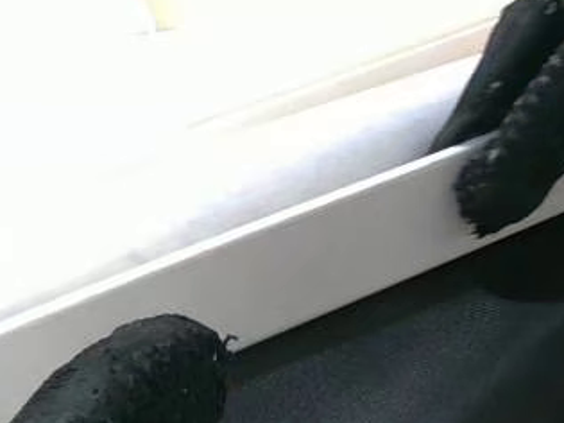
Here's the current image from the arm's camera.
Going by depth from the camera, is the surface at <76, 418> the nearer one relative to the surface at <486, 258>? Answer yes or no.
Yes.
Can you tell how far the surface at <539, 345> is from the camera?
Approximately 172 millimetres.
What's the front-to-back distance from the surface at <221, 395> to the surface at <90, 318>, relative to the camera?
Approximately 60 millimetres.
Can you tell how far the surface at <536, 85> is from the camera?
Approximately 160 millimetres.
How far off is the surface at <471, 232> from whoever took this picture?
Approximately 191 millimetres.
